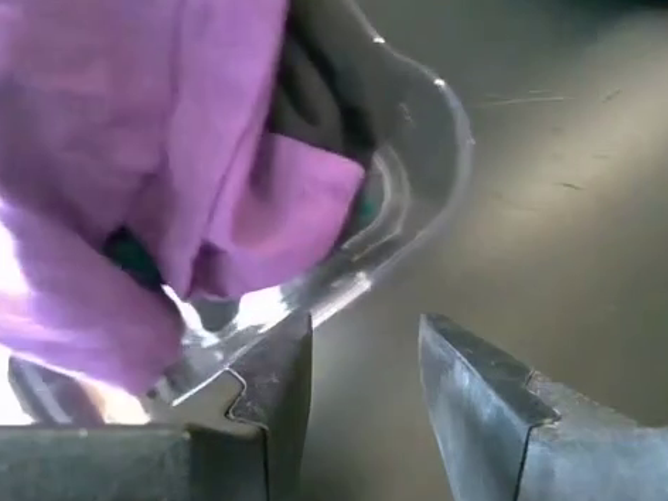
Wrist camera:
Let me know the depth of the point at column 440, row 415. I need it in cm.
9.3
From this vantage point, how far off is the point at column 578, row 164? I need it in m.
0.225
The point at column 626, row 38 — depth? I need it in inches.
8.8
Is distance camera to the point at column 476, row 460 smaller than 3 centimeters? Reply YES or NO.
NO
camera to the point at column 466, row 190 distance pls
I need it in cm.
22.9
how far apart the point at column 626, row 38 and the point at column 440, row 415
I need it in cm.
22.3
